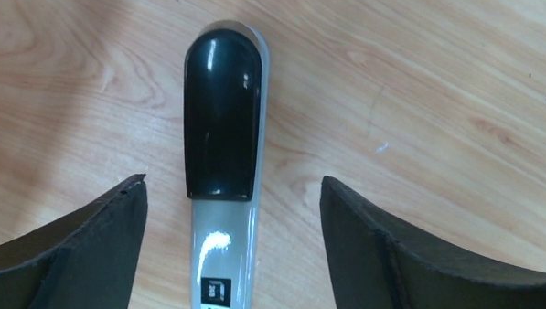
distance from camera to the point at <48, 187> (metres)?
0.198 metres
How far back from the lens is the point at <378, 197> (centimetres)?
21.2 centimetres
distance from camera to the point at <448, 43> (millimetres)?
200 millimetres
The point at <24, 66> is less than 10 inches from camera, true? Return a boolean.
true
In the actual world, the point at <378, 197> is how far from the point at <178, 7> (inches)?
5.5 inches
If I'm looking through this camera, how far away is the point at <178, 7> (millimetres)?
186 millimetres
